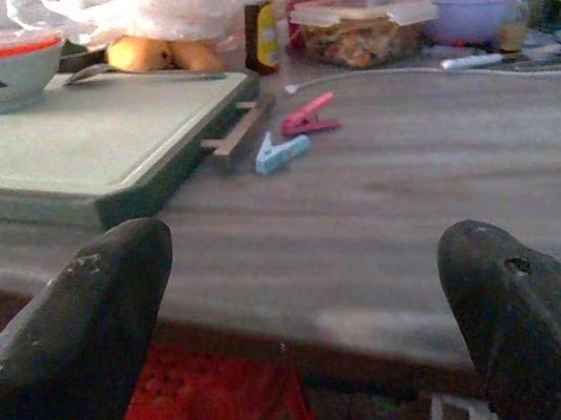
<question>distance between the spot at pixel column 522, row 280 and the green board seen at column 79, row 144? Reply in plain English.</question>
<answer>Straight-line distance, the spot at pixel column 522, row 280 to the green board seen at column 79, row 144: 12 inches.</answer>
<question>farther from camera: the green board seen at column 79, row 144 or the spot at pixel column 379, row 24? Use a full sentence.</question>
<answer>Of the green board seen at column 79, row 144 and the spot at pixel column 379, row 24, the one with the larger depth is the spot at pixel column 379, row 24.</answer>
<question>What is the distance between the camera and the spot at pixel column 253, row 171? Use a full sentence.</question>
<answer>The camera sees the spot at pixel column 253, row 171 at a depth of 11 inches.</answer>
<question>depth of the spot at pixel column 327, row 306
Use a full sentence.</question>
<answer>The z-distance from the camera to the spot at pixel column 327, row 306 is 7 inches.</answer>
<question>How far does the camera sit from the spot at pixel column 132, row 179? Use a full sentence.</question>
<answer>In this image, the depth of the spot at pixel column 132, row 179 is roughly 10 inches.</answer>
